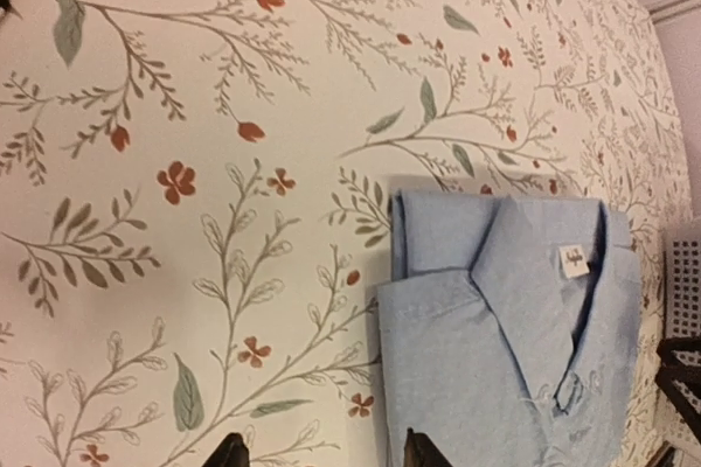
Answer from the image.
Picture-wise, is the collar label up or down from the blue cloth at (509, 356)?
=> Up.
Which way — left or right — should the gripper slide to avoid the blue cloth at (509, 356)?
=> Left.
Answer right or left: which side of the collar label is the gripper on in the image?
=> Left.
